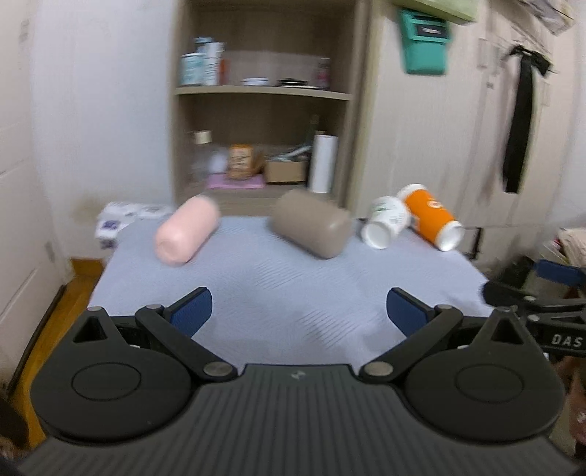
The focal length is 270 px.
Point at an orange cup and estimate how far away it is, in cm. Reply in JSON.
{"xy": [432, 222], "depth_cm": 44.5}
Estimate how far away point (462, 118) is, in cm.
63.7
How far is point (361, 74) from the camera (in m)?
0.61
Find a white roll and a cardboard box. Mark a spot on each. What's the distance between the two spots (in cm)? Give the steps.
White roll: at (324, 144), depth ≈ 76.2 cm
Cardboard box: at (277, 172), depth ≈ 83.1 cm
Offset in the image plane ≈ 15.6 cm
Depth offset = 83.1 − 76.2 = 6.9 cm
Straight-line distance = √(offset in the image plane² + depth offset²) = √(15.6² + 6.9²) = 17.1 cm
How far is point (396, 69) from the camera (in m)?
0.56
